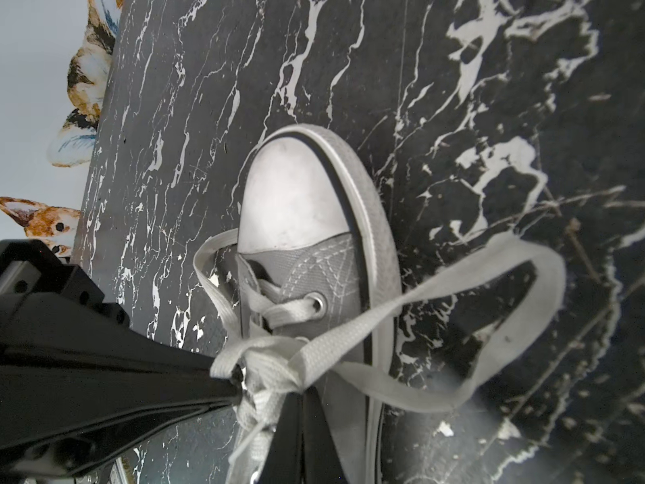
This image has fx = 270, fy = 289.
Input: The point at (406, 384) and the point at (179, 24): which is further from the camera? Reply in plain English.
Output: The point at (179, 24) sits farther back.
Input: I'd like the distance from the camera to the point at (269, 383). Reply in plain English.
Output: Looks like 0.093m.
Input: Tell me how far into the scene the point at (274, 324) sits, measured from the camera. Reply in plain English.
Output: Approximately 0.110m.
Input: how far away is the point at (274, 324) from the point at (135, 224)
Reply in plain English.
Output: roughly 0.285m
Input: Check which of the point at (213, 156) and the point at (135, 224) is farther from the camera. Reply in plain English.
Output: That would be the point at (135, 224).
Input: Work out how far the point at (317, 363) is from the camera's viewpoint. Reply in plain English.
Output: Close to 0.090m.
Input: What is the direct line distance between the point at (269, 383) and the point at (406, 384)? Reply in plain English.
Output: Roughly 0.067m in a straight line.
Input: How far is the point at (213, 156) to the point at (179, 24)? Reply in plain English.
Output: Somewhere around 0.160m.
